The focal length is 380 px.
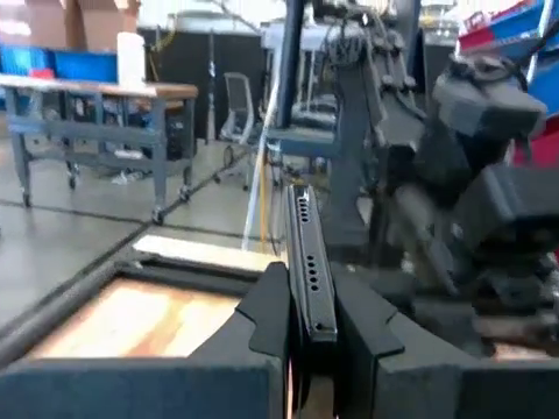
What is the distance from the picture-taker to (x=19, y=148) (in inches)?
129.71

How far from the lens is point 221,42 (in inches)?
169.28

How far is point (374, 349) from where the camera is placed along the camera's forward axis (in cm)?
6.4

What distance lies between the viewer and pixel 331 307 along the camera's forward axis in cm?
8.2

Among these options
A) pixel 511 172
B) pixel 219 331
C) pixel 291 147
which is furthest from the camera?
pixel 291 147

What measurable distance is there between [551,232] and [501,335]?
6.6cm

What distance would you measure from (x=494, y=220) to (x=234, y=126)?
180.00 inches

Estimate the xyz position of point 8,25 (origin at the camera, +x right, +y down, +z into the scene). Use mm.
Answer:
(-2064, -1406, 2802)

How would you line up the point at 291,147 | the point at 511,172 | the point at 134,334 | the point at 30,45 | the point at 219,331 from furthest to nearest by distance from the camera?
the point at 30,45
the point at 291,147
the point at 134,334
the point at 511,172
the point at 219,331

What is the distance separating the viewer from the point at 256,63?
4390 millimetres

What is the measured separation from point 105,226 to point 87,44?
1.457 metres

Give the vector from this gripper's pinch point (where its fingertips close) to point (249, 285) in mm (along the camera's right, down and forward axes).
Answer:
(-61, 116, 564)

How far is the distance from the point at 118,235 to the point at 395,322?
3.238 metres

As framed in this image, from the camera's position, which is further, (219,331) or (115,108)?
(115,108)

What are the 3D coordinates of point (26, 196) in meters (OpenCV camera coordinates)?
(-2.355, -0.124, 3.417)

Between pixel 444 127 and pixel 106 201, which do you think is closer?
pixel 444 127

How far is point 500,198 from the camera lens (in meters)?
0.194

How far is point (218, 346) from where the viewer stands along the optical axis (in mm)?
60

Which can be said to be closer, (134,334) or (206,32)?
(134,334)

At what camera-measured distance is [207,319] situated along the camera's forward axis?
0.591 meters

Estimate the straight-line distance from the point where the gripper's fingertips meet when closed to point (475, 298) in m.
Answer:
0.158

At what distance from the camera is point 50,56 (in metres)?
2.915

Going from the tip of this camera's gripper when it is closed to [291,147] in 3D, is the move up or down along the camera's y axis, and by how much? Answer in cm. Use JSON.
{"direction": "up", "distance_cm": 20.3}

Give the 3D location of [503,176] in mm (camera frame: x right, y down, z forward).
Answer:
(118, -17, 201)

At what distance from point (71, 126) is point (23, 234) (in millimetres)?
985

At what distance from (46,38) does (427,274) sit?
11.269ft

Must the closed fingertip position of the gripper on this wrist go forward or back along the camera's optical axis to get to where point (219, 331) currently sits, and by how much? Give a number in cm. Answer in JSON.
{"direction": "back", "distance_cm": 4.4}
